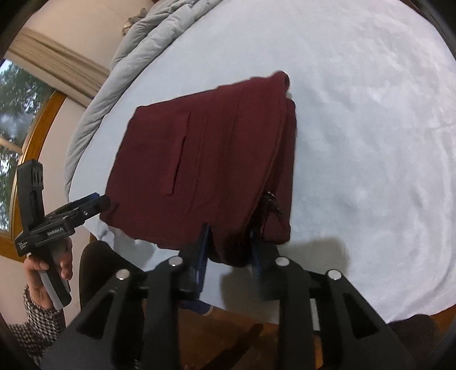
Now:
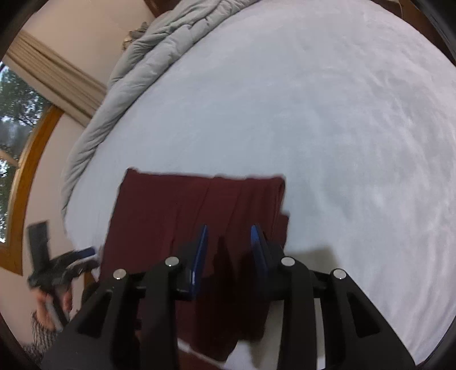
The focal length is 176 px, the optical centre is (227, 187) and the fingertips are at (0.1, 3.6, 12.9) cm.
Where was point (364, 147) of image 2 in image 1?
[354, 63]
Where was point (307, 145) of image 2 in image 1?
[304, 62]
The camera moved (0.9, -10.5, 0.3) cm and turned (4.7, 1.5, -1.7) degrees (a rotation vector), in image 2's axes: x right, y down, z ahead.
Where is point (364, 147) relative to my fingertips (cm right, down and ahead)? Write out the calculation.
In image 1: (354, 63)
Lens distortion: too large to triangulate
Depth by eye ≈ 16.2 cm
Right of the camera ≈ 16.8 cm
Down from the camera ≈ -5.0 cm
From the fingertips = (right, down, depth) − fingertips = (16.8, -5.0, 16.2) − (0.1, 3.6, 12.9) = (16.7, -8.6, 3.3) cm
Would closing now pinch that exact spot? no
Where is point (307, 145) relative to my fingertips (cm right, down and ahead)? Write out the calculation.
In image 1: (304, 62)
Lens distortion: too large to triangulate
Depth by eye ≈ 20.6 cm
Right of the camera ≈ 10.3 cm
Down from the camera ≈ -5.5 cm
From the fingertips = (right, down, depth) − fingertips = (10.3, -5.5, 20.6) − (0.1, 3.6, 12.9) = (10.2, -9.1, 7.7) cm
Would closing now pinch that exact spot? no
